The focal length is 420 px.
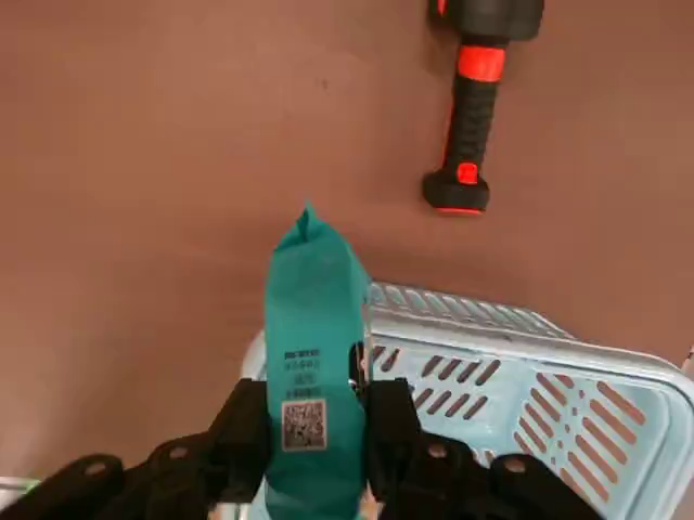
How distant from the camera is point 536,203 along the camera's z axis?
416mm

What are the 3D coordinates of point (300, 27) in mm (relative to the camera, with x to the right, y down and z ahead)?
(-42, -204, 358)

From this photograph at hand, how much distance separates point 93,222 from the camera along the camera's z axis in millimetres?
395

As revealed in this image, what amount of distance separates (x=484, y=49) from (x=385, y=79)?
94mm

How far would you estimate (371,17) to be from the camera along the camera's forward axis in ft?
1.18

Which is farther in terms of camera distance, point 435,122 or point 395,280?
point 395,280

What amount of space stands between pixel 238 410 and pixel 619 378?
0.26m

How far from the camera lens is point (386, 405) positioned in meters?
0.12

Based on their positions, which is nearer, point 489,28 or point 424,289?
point 489,28

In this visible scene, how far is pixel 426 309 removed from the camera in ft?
1.15

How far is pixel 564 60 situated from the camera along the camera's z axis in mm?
377

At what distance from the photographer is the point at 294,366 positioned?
0.383ft

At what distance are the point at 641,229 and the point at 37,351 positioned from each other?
0.64 meters

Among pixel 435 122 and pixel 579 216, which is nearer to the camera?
pixel 435 122

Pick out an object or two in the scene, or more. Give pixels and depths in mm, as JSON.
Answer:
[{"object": "barcode label", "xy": [304, 426], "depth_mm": 113}, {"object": "packet", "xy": [315, 325], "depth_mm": 118}]

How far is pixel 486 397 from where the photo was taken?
1.564ft

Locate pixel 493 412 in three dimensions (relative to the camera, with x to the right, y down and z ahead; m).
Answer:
(0.166, 0.171, 0.483)

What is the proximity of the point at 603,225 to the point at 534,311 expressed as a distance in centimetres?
11.2
